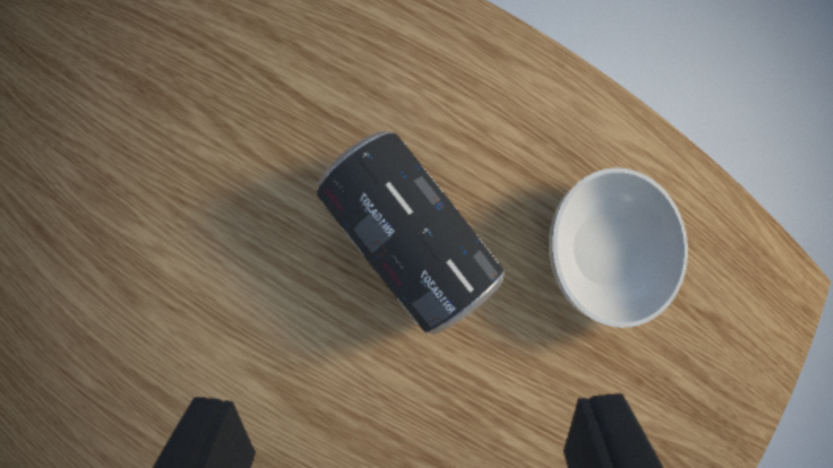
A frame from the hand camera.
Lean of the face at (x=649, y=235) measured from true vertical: 57°
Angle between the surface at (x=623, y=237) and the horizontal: 2°
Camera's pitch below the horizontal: 83°
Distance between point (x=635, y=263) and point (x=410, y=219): 0.194 m
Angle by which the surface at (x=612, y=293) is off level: 28°
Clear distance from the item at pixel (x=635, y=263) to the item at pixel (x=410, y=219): 0.036 m
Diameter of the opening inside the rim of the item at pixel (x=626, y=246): 0.110 m
